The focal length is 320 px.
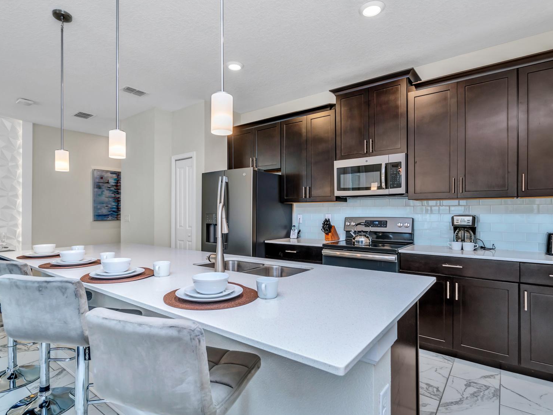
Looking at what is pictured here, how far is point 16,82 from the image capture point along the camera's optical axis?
3.41m

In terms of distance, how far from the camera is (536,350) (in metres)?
2.28

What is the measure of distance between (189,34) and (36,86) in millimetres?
2228

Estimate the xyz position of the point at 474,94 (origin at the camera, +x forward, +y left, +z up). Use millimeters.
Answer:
(2692, -1657, 946)

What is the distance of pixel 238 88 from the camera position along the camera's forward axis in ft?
12.2

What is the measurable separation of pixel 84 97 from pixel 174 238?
2.11 meters

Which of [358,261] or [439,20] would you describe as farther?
[358,261]

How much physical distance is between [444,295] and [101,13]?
11.2ft

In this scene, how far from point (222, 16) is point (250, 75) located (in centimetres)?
181

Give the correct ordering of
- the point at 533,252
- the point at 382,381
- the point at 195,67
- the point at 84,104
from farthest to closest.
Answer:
the point at 84,104
the point at 195,67
the point at 533,252
the point at 382,381

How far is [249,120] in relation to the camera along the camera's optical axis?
4686 mm

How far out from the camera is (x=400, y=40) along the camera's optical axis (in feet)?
8.81

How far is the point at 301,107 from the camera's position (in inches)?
162

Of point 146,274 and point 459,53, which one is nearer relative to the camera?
point 146,274

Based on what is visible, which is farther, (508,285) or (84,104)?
(84,104)

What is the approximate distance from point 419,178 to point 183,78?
261 cm

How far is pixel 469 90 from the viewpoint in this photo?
271cm

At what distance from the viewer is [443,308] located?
2.63 metres

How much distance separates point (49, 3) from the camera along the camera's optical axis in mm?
2159

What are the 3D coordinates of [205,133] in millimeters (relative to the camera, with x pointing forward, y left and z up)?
(4059, 923, 948)

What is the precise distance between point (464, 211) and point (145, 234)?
12.9 ft

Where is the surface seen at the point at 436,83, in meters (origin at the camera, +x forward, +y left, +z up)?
(2.87, -1.43, 1.12)

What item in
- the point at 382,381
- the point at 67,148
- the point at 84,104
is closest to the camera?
the point at 382,381
